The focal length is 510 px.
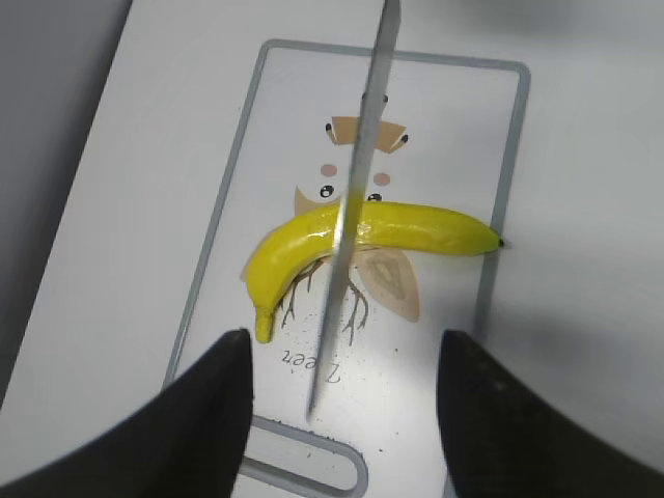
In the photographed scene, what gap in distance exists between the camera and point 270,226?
1.292 feet

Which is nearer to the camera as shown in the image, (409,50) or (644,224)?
(644,224)

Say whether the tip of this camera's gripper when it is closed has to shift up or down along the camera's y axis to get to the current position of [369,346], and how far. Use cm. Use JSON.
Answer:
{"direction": "down", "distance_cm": 4.6}

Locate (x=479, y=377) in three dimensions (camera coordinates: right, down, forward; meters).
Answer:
(0.027, 0.026, 0.094)

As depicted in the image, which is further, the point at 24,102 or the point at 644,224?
the point at 24,102

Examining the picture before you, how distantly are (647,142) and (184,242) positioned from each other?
347 millimetres

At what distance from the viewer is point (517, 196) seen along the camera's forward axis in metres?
0.362

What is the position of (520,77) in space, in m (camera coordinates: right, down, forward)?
(0.136, -0.115, 0.377)

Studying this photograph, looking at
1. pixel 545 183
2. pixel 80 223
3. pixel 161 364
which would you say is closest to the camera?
pixel 545 183

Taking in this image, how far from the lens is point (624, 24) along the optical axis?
36.8 cm

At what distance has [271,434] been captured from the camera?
36.5 centimetres

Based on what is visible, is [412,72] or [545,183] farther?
[412,72]

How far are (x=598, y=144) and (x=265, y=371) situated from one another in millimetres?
285

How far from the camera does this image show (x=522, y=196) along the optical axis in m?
0.361

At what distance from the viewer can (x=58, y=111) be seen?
0.452 m

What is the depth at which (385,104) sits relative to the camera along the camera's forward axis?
394mm

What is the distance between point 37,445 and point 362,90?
1.246ft

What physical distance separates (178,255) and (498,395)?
1.173 ft

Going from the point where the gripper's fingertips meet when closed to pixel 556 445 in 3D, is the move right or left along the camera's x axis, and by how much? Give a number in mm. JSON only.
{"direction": "right", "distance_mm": 29}

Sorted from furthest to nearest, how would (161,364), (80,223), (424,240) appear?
1. (80,223)
2. (161,364)
3. (424,240)

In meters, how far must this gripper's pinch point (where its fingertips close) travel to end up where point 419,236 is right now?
0.225

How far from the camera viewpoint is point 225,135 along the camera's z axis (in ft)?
1.388

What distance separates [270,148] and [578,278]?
245 mm

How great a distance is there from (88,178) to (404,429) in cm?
33.1

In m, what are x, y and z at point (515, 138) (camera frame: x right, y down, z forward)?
(0.130, -0.069, 0.369)

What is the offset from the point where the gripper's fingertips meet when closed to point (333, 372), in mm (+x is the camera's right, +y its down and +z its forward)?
(-3, 66, 240)

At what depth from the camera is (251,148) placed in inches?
16.21
